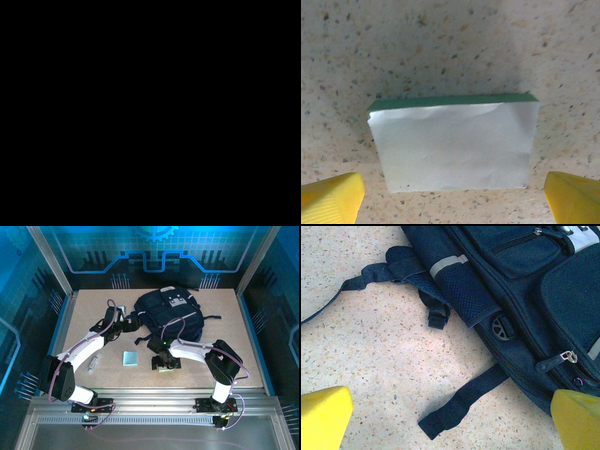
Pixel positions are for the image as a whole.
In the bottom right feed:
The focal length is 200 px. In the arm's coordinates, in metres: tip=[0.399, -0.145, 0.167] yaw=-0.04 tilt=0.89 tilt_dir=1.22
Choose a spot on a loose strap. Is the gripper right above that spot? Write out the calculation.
Loose strap: pixel (461, 406)
Where the gripper would land: (402, 400)
Offset right in the image ≈ 0.066 m
Offset up in the image ≈ -0.005 m
Image right, in the arm's axes = (cos(yaw), sin(yaw)) = (cos(-0.04), sin(-0.04)) = (0.999, -0.040)
Image up, in the arm's axes = (-sin(yaw), cos(yaw)) = (0.040, 0.999)
Move = offset right × image right + offset up × image up = 0.066 × (0.999, -0.040) + (-0.005) × (0.040, 0.999) = (0.066, -0.008) m
New position = tip + move = (0.399, -0.145) + (0.066, -0.008) = (0.465, -0.153) m
Distance to move = √(0.066² + (-0.008)²) = 0.066 m
Lined up (within 0.02 m)? 0.066 ≥ 0.02, so no
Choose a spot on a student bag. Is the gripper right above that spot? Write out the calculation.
Student bag: pixel (531, 279)
Where the gripper would land: (402, 400)
Offset right in the image ≈ 0.134 m
Offset up in the image ≈ 0.142 m
Image right, in the arm's axes = (cos(yaw), sin(yaw)) = (cos(-0.04), sin(-0.04)) = (0.999, -0.040)
Image up, in the arm's axes = (-sin(yaw), cos(yaw)) = (0.040, 0.999)
Move = offset right × image right + offset up × image up = 0.134 × (0.999, -0.040) + 0.142 × (0.040, 0.999) = (0.140, 0.136) m
New position = tip + move = (0.399, -0.145) + (0.140, 0.136) = (0.539, -0.009) m
Distance to move = √(0.140² + 0.136²) = 0.195 m
Lined up (within 0.02 m)? 0.195 ≥ 0.02, so no
